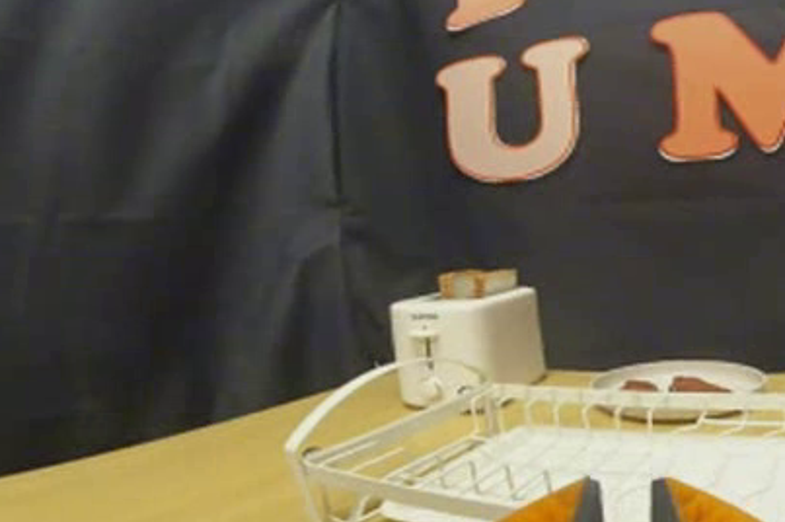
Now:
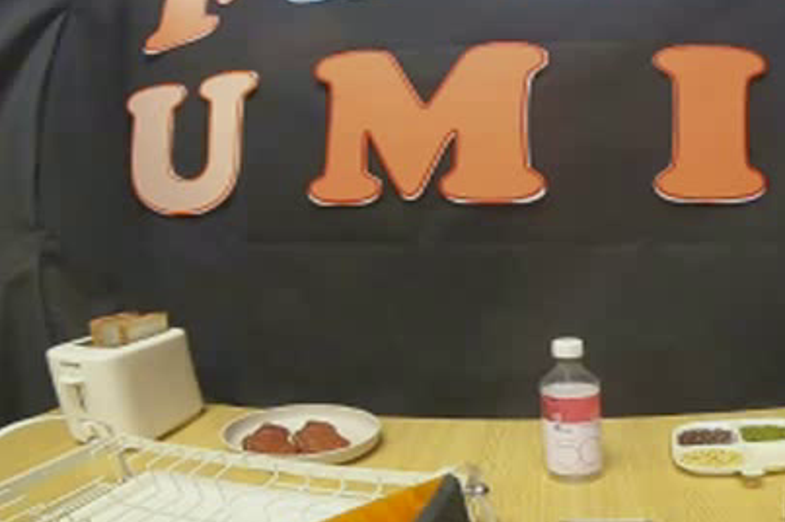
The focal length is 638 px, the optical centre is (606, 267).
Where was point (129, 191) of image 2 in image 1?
[447, 162]
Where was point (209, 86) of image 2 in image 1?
[532, 55]
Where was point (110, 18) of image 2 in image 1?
[389, 5]
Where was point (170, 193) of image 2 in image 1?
[497, 161]
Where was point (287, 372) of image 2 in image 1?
[628, 338]
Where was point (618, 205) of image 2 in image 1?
out of view
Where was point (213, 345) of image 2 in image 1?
[550, 311]
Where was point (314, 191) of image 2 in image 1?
[666, 148]
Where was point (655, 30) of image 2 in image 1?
out of view
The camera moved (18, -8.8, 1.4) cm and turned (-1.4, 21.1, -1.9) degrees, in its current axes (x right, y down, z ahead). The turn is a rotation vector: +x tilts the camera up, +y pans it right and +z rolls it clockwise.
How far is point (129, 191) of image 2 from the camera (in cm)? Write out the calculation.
Match in image 1: (447, 162)
Lens distortion: too large to triangulate
Depth by eye ≈ 83.3 cm
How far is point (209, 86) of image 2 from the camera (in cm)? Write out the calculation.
Match in image 1: (532, 55)
Lens distortion: too large to triangulate
Depth by eye ≈ 83.1 cm
